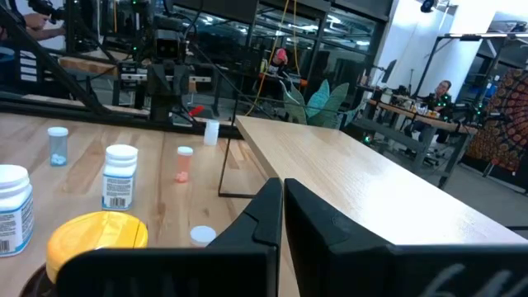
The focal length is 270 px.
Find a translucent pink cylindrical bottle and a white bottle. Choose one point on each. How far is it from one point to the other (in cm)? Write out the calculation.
Translucent pink cylindrical bottle: at (184, 149), depth: about 47.8 cm
White bottle: at (15, 186), depth: about 25.7 cm
Difference across the image: about 10.6 cm
Depth difference = 47.8 - 25.7 = 22.1 cm
Distance = sqrt(difference across the image^2 + depth difference^2) = sqrt(10.6^2 + 22.1^2) = 24.5 cm
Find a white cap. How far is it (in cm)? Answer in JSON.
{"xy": [55, 131], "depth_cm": 43.6}
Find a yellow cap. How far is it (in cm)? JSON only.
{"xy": [101, 229], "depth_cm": 14.5}
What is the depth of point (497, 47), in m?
3.644
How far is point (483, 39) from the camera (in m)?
3.762
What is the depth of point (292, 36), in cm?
475.3
